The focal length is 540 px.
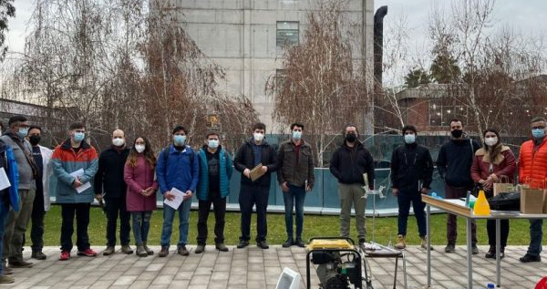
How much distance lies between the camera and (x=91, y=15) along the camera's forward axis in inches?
606

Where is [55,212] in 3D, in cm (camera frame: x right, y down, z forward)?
(-617, 193, 1551)

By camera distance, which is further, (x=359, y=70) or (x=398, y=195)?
(x=359, y=70)

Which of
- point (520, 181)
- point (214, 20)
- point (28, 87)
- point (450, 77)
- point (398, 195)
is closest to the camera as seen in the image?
point (520, 181)

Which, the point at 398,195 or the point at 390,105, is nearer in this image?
the point at 398,195

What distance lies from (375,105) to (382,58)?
1739 millimetres

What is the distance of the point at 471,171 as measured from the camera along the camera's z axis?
8.53 metres

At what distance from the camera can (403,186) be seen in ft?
30.1

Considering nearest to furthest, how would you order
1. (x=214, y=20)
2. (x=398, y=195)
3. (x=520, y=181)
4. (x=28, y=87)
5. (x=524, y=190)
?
1. (x=524, y=190)
2. (x=520, y=181)
3. (x=398, y=195)
4. (x=28, y=87)
5. (x=214, y=20)

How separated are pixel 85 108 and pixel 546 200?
13042mm

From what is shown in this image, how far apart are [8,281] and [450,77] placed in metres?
15.1

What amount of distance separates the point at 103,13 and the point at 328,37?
806 cm

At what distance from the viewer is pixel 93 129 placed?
51.2 ft

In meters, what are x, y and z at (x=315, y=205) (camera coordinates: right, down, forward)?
(1.19, 1.71, 15.25)

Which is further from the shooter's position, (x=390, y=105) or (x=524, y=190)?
(x=390, y=105)

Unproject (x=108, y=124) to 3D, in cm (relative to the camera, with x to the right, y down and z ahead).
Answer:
(-467, -57, 1549)

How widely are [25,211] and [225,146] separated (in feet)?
27.8

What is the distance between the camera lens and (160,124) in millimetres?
15514

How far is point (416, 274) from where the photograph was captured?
745 cm

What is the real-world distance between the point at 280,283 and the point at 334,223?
321 inches

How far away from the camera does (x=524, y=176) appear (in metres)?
7.68

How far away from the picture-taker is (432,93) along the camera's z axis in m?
19.2

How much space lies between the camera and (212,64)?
17.4 m
